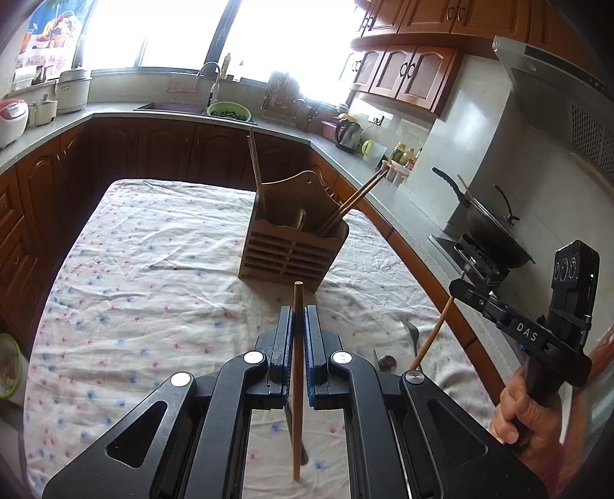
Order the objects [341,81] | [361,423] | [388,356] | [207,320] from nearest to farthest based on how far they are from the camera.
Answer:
[361,423]
[207,320]
[388,356]
[341,81]

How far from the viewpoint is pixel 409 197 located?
1.05 meters

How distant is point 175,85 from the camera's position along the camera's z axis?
50.78 inches

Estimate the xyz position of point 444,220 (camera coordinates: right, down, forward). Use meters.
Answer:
(0.639, -0.137, 0.867)

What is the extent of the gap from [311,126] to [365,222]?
131.2cm

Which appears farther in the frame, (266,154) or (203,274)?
(266,154)

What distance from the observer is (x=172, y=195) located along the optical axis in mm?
504

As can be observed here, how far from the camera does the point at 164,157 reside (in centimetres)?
118.9

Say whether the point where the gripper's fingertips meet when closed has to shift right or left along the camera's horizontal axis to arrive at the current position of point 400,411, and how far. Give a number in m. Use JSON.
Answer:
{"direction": "right", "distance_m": 0.032}

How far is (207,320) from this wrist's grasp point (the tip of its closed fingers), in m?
0.22

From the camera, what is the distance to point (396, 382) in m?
0.06

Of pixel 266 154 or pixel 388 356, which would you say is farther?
pixel 266 154

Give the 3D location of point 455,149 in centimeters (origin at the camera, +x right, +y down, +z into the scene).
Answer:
(70.2, -44.9, 79.3)

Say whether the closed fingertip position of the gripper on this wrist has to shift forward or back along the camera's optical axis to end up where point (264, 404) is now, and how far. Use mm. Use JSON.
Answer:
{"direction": "back", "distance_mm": 69}

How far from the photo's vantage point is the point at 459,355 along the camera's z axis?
0.39 meters

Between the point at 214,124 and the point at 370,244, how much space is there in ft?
3.62

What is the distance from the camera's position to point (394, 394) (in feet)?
0.19

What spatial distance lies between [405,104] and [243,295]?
132.5cm

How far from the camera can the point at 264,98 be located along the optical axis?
1.45 m

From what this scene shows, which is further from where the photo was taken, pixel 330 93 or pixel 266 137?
pixel 330 93

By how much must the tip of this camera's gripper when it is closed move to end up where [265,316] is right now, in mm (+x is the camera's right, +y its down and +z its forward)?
(-44, 61, 212)

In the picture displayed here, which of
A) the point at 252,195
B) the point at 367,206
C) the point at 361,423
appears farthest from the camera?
the point at 367,206

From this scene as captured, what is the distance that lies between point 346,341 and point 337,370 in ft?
1.02

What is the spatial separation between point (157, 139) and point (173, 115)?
171mm

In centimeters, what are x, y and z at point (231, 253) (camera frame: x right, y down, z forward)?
(-11.8, 0.3, 42.4)

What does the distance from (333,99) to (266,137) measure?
106.6 cm

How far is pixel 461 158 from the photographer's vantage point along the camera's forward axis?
0.77 m
